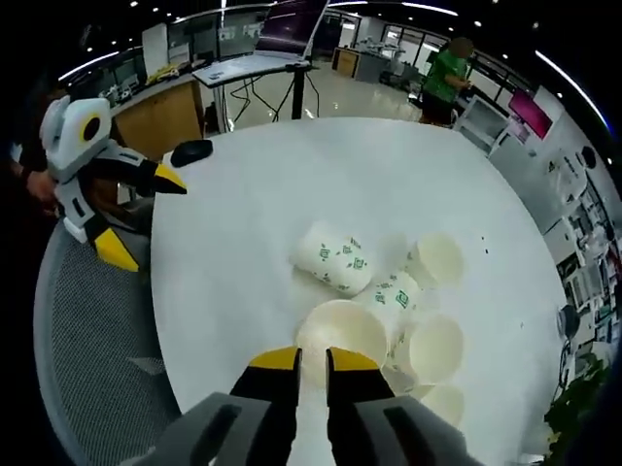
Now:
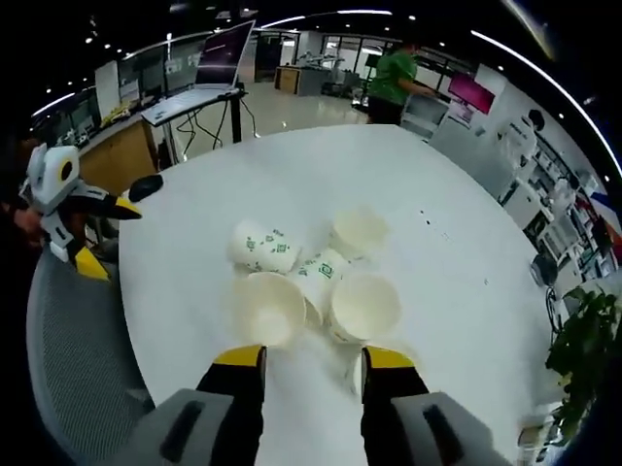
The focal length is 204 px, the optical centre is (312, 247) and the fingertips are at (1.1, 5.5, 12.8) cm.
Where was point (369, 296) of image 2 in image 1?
[441, 338]
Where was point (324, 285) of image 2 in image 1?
[398, 316]
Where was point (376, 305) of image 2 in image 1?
[445, 348]
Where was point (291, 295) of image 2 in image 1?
[377, 334]
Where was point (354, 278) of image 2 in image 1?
[432, 318]
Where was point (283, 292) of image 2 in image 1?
[370, 330]
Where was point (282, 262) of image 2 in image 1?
[356, 280]
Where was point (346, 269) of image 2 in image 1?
[419, 298]
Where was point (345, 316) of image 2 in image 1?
[418, 359]
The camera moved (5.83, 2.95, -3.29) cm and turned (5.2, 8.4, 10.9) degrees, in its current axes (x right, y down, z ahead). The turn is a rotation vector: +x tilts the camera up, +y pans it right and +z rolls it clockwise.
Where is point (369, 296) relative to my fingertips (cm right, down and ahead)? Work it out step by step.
In image 1: (441, 338)
Lens distortion: too large to triangulate
Depth by eye ≈ 19.3 cm
Right of the camera ≈ 5.7 cm
Down from the camera ≈ 4.9 cm
From the fingertips = (right, down, depth) - fingertips = (5.7, 4.9, 19.3) - (1.1, 5.5, 12.8) = (4.6, -0.6, 6.5) cm
Would closing now pinch that exact spot? no
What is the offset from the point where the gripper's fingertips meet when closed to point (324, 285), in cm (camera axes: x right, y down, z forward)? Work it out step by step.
In image 1: (398, 316)
Lens distortion: too large to triangulate
Depth by eye ≈ 21.5 cm
Right of the camera = (x - centre x) × depth / focal length = (324 - 312) × 21.5 / 204 = 1.3 cm
Down from the camera = (y - centre y) × depth / focal length = (285 - 247) × 21.5 / 204 = 4.0 cm
From the fingertips = (right, down, depth) - fingertips = (1.3, 4.0, 21.5) - (1.1, 5.5, 12.8) = (0.2, -1.5, 8.7) cm
Would closing now pinch that exact spot? no
